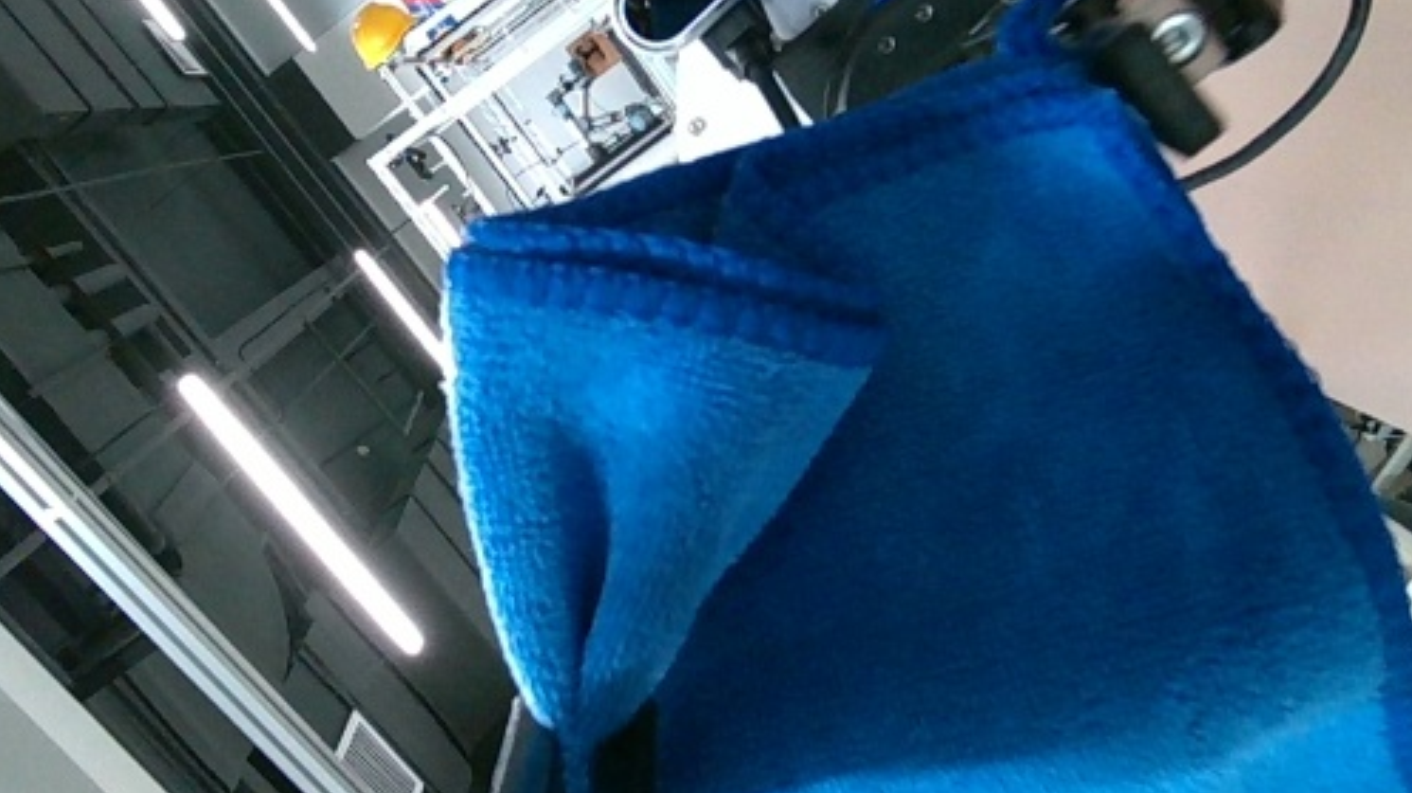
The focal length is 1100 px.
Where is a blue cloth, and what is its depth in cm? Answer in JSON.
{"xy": [893, 447], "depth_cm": 15.4}
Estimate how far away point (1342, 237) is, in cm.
83.2
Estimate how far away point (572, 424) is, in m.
0.14
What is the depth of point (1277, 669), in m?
0.15
